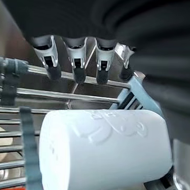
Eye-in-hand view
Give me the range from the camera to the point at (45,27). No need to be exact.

Approximately 0.08 m.

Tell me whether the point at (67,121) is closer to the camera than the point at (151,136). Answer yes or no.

Yes.

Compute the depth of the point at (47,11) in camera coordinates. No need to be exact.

Its depth is about 0.07 m.

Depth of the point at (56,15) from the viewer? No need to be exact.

0.07 m from the camera.

